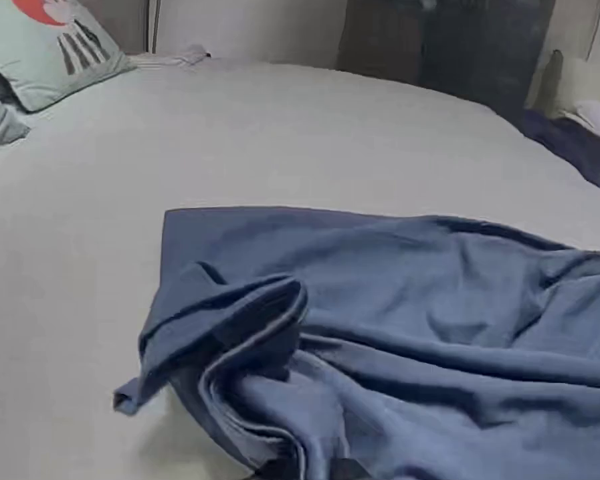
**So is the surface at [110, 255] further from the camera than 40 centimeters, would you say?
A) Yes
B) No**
B

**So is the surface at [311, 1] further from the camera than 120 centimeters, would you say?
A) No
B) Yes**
B

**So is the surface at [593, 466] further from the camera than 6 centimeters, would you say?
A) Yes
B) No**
A

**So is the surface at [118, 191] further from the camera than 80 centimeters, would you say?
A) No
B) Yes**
A

